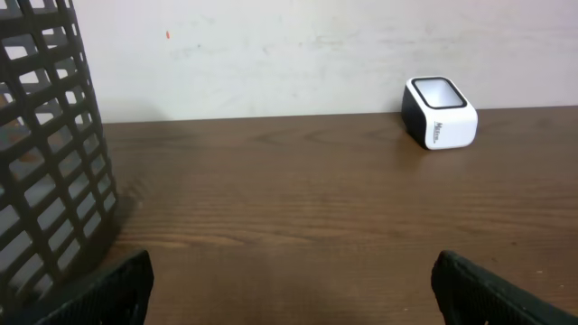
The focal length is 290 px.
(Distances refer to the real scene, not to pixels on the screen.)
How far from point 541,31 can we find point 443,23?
7.45 inches

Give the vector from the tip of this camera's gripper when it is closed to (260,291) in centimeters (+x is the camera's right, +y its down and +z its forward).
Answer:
(-2.8, 8.5, 17.6)

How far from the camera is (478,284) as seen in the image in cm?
7.2

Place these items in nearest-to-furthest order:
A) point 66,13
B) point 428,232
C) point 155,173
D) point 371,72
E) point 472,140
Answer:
point 66,13, point 428,232, point 155,173, point 472,140, point 371,72

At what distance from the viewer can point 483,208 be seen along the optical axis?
358mm

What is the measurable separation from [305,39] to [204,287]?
17.50 inches

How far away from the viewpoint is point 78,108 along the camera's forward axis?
0.813ft

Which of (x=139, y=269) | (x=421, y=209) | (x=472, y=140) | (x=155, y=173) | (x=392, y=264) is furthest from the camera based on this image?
(x=472, y=140)

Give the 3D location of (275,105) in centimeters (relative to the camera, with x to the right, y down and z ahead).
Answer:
(-3.4, -11.8, 59.8)

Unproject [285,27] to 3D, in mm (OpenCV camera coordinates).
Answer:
(-11, -243, 524)

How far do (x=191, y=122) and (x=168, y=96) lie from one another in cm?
6.6

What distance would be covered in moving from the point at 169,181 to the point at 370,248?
0.29 m

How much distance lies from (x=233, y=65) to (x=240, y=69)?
0.58 inches

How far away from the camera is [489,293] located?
0.223 ft

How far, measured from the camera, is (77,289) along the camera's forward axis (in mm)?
67

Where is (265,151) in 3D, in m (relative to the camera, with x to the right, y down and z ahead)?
(-0.043, -0.019, 0.488)

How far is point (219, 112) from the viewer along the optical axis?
0.60 meters

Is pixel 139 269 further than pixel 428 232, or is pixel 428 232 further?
pixel 428 232

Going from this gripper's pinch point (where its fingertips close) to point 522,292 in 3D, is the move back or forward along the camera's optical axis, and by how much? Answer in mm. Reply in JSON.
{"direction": "back", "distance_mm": 30}

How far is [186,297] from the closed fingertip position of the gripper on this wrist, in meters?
0.22

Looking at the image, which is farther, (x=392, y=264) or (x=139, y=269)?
(x=392, y=264)

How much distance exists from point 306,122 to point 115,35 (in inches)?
15.02

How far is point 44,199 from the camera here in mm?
214

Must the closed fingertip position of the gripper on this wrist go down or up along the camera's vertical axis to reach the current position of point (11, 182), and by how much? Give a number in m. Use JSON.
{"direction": "up", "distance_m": 0.021}

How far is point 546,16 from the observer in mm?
530

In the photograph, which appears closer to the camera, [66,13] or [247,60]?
[66,13]

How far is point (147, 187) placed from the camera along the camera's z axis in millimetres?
410
